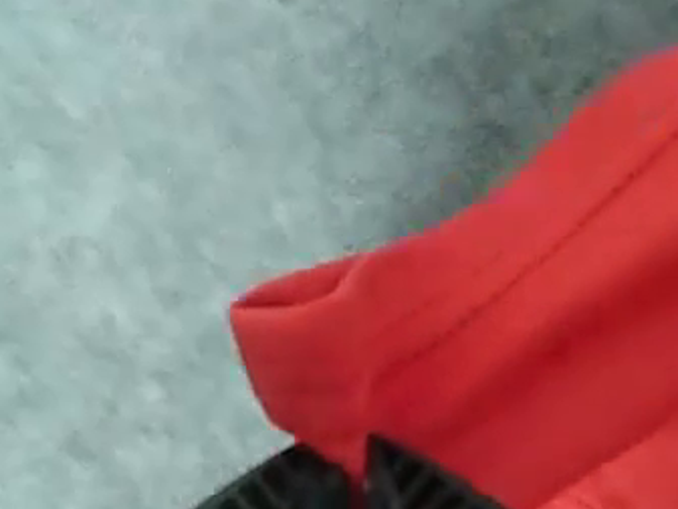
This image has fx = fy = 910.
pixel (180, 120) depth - 0.268 m
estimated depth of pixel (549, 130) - 0.235 m
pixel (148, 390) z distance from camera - 0.267 m
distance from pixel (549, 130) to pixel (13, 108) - 0.160 m
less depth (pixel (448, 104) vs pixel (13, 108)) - pixel (448, 104)
